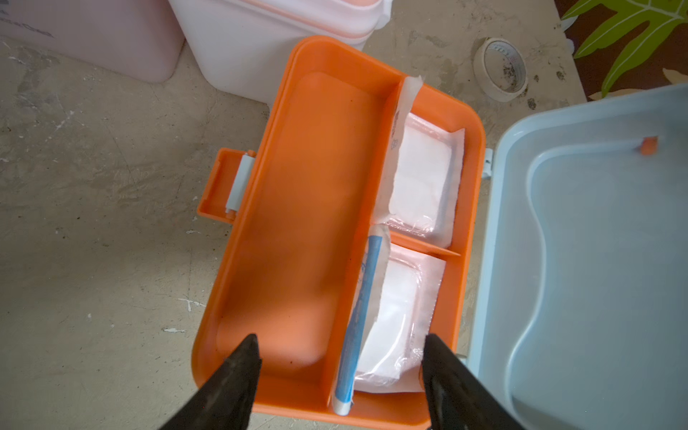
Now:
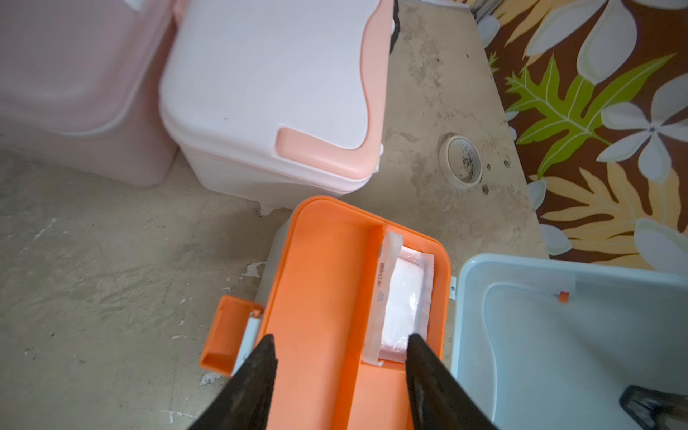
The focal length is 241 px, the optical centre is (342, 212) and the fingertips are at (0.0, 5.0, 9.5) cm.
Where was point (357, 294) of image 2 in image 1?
[369, 166]
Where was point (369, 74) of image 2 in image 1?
out of view
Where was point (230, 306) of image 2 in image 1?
[226, 159]
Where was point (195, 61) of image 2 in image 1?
out of view
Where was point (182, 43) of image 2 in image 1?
out of view
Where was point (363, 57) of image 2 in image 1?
out of view
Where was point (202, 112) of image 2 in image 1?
out of view
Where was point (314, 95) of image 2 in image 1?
out of view
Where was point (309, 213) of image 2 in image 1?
[312, 68]
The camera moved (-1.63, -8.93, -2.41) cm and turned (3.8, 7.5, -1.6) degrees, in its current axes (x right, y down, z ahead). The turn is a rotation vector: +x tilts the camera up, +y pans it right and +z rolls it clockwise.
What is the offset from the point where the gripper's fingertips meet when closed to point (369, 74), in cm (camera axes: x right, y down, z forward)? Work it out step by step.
Match in image 1: out of view, so can't triangulate
Depth by eye ≈ 19.7 cm
Right of the camera ≈ 2.2 cm
Down from the camera ≈ -10.5 cm
From the fingertips = (right, down, depth) - fingertips = (2.2, -10.5, 19.7) - (0.0, 5.0, 9.5) = (2.2, -15.5, 10.2) cm
Would closing now pinch that exact spot? no
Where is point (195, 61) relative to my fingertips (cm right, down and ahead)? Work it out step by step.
Match in image 1: out of view, so can't triangulate
Depth by eye ≈ 14.5 cm
Right of the camera ≈ -8.8 cm
Down from the camera ≈ -8.5 cm
From the fingertips = (right, down, depth) - fingertips = (-8.8, -8.5, 14.5) - (0.0, 5.0, 9.5) = (-8.8, -13.5, 5.0) cm
Would closing now pinch that exact spot? no
